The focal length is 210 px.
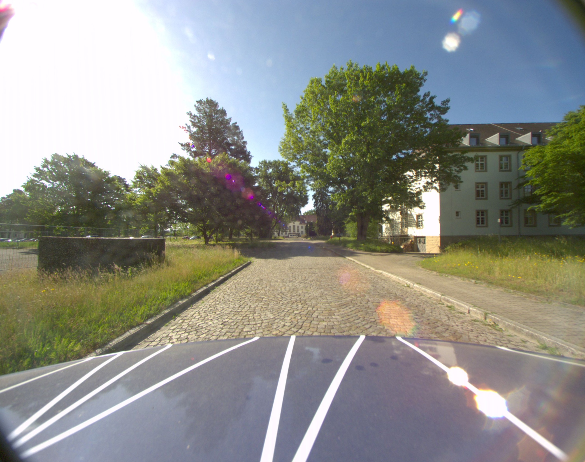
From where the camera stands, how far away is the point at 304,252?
1744 centimetres

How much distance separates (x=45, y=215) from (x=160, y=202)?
16516 mm

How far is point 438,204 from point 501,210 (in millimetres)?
7754

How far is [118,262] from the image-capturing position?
6271 millimetres

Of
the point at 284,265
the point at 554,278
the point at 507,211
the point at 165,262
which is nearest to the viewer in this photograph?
the point at 554,278

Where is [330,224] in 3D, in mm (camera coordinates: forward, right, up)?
(71385, 12774, 3172)

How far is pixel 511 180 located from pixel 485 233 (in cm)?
752

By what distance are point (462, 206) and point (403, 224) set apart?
9.81 metres

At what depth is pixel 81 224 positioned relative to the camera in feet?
75.4

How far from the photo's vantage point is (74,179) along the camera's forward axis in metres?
23.1

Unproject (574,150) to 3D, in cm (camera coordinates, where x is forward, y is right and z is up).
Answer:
(1581, 2159, 636)

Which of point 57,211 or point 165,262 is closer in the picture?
point 165,262

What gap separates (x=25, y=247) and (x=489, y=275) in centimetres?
4207

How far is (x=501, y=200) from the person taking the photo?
84.8 feet

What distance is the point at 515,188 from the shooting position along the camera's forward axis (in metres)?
22.7

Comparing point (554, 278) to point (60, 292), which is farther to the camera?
point (554, 278)

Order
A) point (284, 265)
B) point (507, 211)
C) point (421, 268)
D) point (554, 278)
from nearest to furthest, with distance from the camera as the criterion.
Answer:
point (554, 278), point (421, 268), point (284, 265), point (507, 211)

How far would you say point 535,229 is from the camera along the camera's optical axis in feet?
84.7

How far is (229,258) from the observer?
1115cm

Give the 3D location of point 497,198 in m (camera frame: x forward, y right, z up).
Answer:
(25.85, 25.60, 4.41)

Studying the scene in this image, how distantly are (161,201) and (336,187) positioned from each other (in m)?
19.5

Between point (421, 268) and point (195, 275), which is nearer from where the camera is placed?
point (195, 275)

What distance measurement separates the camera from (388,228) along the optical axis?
4028 centimetres
